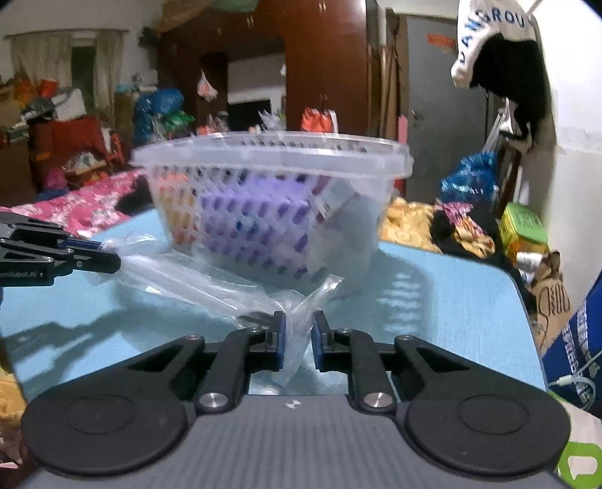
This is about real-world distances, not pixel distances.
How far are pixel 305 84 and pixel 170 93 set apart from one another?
1559 millimetres

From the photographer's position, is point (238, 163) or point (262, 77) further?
point (262, 77)

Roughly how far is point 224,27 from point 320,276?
3.18 m

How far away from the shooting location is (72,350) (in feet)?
0.57

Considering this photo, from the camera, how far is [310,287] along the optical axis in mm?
262

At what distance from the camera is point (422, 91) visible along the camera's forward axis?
2043 millimetres

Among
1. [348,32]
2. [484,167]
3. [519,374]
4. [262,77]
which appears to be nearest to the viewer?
[519,374]

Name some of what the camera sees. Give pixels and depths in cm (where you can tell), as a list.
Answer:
- basket [271, 203]: 23.0 cm
- bag [210, 286]

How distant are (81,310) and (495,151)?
191.0 centimetres

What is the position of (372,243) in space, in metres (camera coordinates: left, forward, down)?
(-0.063, 0.236, -0.007)

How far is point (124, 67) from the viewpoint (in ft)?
8.21

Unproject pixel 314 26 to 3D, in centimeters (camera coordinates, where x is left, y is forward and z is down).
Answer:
(-13.9, 189.6, -200.8)

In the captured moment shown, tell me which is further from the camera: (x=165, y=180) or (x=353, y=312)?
(x=165, y=180)

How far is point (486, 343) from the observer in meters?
0.19

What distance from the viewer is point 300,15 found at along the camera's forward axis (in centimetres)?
188.6

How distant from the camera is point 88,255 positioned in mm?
192

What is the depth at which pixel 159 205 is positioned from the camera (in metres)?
0.29

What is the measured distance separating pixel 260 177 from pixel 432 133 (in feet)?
8.31
